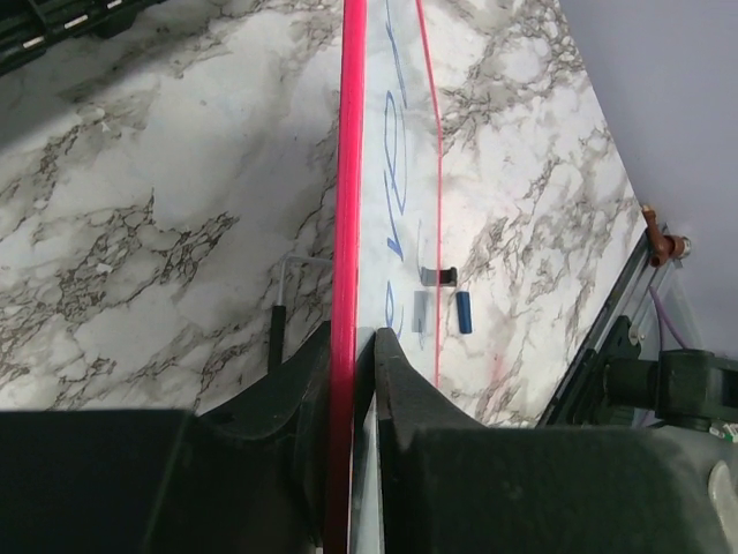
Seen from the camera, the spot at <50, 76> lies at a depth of 26 cm.
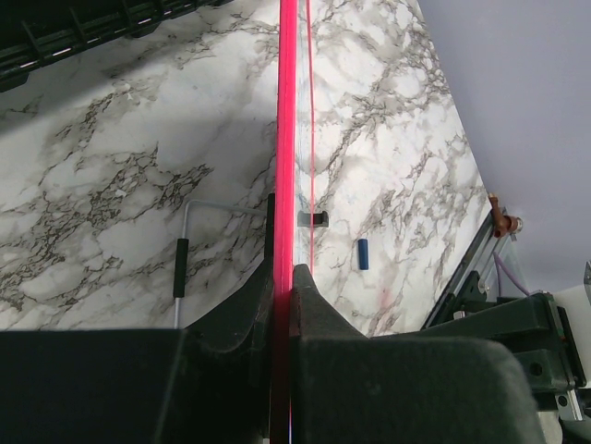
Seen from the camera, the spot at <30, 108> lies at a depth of 27 cm.
